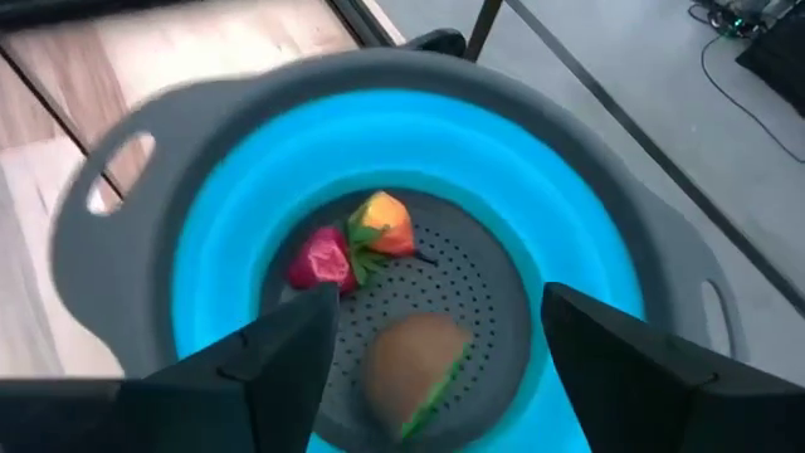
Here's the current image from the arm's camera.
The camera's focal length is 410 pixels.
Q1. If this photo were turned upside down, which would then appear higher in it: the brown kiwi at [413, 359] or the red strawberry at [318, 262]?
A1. the brown kiwi

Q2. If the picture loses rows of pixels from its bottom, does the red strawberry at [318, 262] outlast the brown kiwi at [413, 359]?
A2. yes

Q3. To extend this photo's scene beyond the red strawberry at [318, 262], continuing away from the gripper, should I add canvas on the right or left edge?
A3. left

